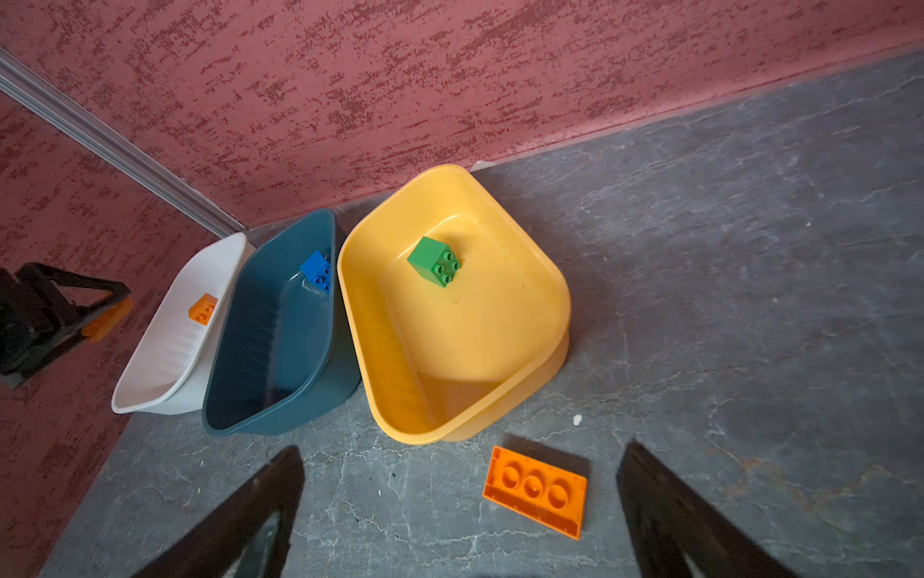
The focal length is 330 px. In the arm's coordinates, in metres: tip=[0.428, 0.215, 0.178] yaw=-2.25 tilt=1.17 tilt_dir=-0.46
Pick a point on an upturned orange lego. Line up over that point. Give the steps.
Upturned orange lego: at (534, 492)
Spot straight below the gripper: (565, 507)
Gap right in the image ≈ -0.018 m
Gap up in the image ≈ 0.008 m
Image right, in the arm's axes = (cos(yaw), sin(yaw)) = (cos(-2.25), sin(-2.25)) = (-0.628, -0.778)
Image up, in the arm's axes = (-sin(yaw), cos(yaw)) = (0.778, -0.628)
Move = gap right · image right + gap up · image up = -0.018 · (-0.628, -0.778) + 0.008 · (0.778, -0.628) = (0.018, 0.009) m
Goal = tip + move = (0.428, 0.215) + (0.018, 0.009) = (0.446, 0.224) m
Length of the move = √(0.018² + 0.009²) = 0.02012 m
Lined up before moving (within 0.02 m)? 0.02012 ≥ 0.02, so no
